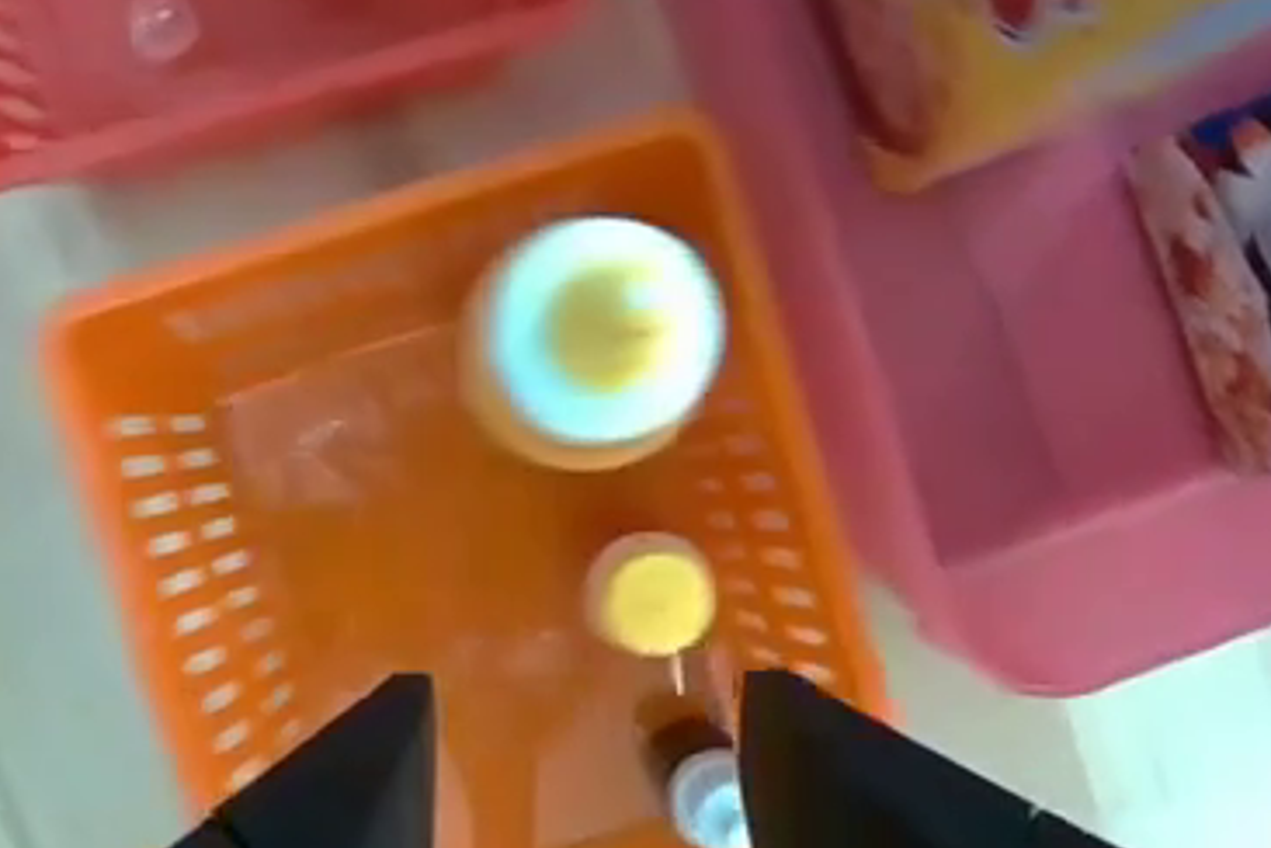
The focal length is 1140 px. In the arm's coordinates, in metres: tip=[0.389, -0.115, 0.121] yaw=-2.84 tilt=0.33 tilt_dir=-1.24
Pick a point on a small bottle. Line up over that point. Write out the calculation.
Small bottle: pixel (599, 314)
Spot straight below the gripper: (565, 614)
Error right in the picture ≈ 0.000 m
Error up in the picture ≈ 0.044 m
Picture right, in the arm's axes = (cos(yaw), sin(yaw)) = (cos(-2.84), sin(-2.84)) = (-0.955, -0.297)
Picture up, in the arm's axes = (-sin(yaw), cos(yaw)) = (0.297, -0.955)
Move = error right × picture right + error up × picture up = 0.000 × (-0.955, -0.297) + 0.044 × (0.297, -0.955) = (0.013, -0.042) m
Target = tip + move = (0.389, -0.115) + (0.013, -0.042) = (0.402, -0.157) m
Distance to move = √(0.013² + (-0.042)²) = 0.044 m
Lined up before moving (within 0.02 m)? 0.044 ≥ 0.02, so no
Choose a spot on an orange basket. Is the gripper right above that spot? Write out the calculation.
Orange basket: pixel (345, 547)
Spot straight below the gripper: (565, 614)
Error right in the picture ≈ -0.046 m
Error up in the picture ≈ 0.014 m
Picture right, in the arm's axes = (cos(yaw), sin(yaw)) = (cos(-2.84), sin(-2.84)) = (-0.955, -0.297)
Picture up, in the arm's axes = (-sin(yaw), cos(yaw)) = (0.297, -0.955)
Move = error right × picture right + error up × picture up = -0.046 × (-0.955, -0.297) + 0.014 × (0.297, -0.955) = (0.048, 0.000) m
Target = tip + move = (0.389, -0.115) + (0.048, 0.000) = (0.437, -0.115) m
Distance to move = √(0.048² + 0.000²) = 0.048 m
Lined up (within 0.02 m)? 0.048 ≥ 0.02, so no
